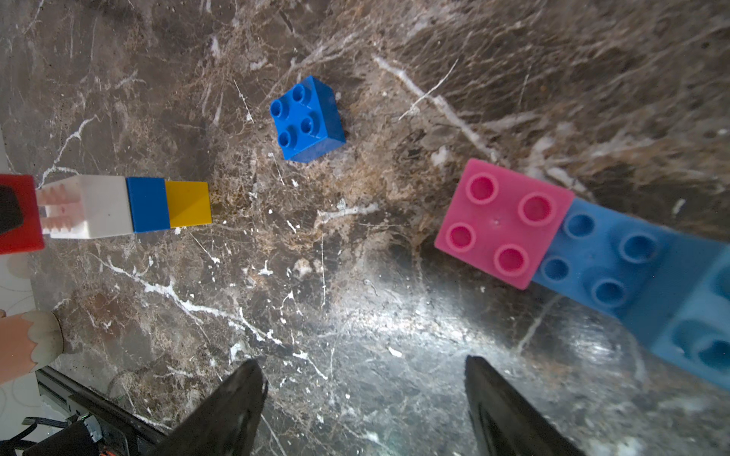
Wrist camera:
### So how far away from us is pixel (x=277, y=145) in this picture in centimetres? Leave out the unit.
17.2

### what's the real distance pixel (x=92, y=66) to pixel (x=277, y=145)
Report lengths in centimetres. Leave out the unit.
27.6

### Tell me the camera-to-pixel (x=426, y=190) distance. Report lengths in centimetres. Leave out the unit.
13.1

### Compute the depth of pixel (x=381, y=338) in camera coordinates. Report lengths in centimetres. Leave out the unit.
15.3

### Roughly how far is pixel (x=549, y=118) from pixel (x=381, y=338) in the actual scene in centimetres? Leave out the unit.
13.2

